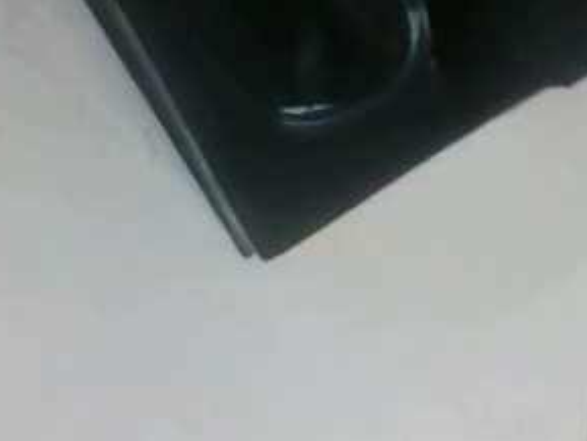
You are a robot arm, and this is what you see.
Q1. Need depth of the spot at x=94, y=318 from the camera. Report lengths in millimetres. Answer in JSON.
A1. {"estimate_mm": 252}

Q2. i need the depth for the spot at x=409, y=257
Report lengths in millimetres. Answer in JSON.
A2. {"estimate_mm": 260}

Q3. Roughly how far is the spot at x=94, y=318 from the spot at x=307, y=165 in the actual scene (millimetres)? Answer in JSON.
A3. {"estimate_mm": 57}

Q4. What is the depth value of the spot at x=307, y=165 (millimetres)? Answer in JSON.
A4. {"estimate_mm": 233}

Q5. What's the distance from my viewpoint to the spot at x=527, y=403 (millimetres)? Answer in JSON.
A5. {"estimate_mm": 264}

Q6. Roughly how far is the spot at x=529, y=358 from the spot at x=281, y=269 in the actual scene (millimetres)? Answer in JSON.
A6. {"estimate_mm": 56}

